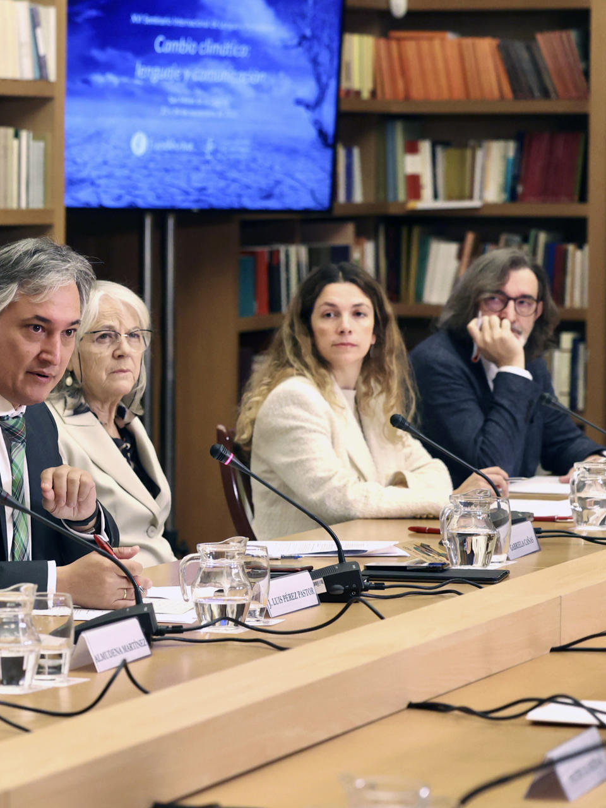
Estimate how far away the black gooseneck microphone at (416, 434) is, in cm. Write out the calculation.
Edge pixels: (391, 416), (499, 488)
Real size across the line of sight ~ 25.6 cm
Size in the image = sqrt((499 - 391)**2 + (488 - 416)**2) = 130 px
Focal length ~ 2820 px
Distance from the camera = focal length * real size / size in the image = 2820 * 25.6 / 130 = 555.3 cm
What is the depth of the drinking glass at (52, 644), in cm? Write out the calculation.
Edge pixels: (53, 593), (53, 682)
Real size across the line of sight ~ 10.7 cm
Size in the image = 682 - 593 = 89 px
Distance from the camera = focal length * real size / size in the image = 2820 * 10.7 / 89 = 339.0 cm
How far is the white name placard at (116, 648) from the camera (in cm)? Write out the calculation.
Edge pixels: (71, 664), (146, 639)
Real size across the line of sight ~ 9.9 cm
Size in the image = sqrt((146 - 71)**2 + (664 - 639)**2) = 79 px
Distance from the camera = focal length * real size / size in the image = 2820 * 9.9 / 79 = 353.4 cm
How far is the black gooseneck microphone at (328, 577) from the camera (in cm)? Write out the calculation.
Edge pixels: (219, 443), (340, 602)
Real size across the line of sight ~ 31.2 cm
Size in the image = sqrt((340 - 219)**2 + (602 - 443)**2) = 200 px
Distance from the camera = focal length * real size / size in the image = 2820 * 31.2 / 200 = 439.9 cm
